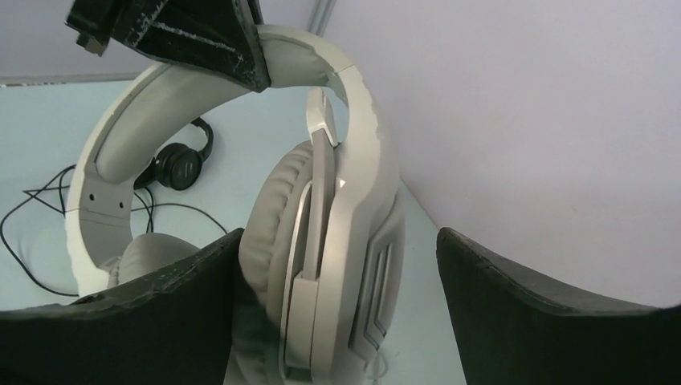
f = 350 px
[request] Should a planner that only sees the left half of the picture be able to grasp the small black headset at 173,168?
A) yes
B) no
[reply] A
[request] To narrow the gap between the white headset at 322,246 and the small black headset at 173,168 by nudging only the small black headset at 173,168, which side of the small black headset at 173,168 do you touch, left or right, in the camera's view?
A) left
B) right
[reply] A
